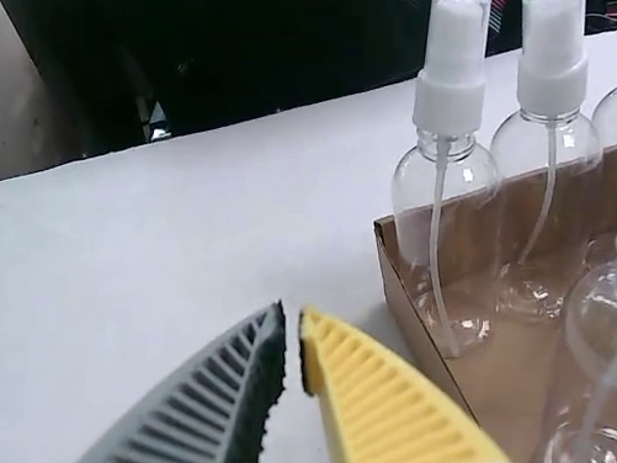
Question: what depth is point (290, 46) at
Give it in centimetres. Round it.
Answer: 59 centimetres

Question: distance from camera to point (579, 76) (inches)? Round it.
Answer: 7 inches

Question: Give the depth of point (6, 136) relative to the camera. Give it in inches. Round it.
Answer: 46 inches

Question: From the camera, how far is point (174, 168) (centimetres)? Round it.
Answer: 42 centimetres

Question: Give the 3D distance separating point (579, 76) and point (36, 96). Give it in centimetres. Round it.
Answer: 139 centimetres

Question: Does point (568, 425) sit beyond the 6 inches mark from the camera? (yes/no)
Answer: yes

